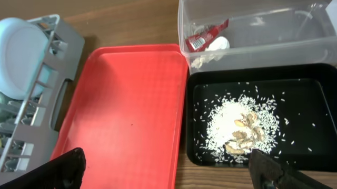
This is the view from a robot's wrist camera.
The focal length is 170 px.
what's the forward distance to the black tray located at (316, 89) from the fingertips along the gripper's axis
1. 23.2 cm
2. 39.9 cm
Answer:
1.
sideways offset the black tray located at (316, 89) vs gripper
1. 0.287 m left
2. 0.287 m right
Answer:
2.
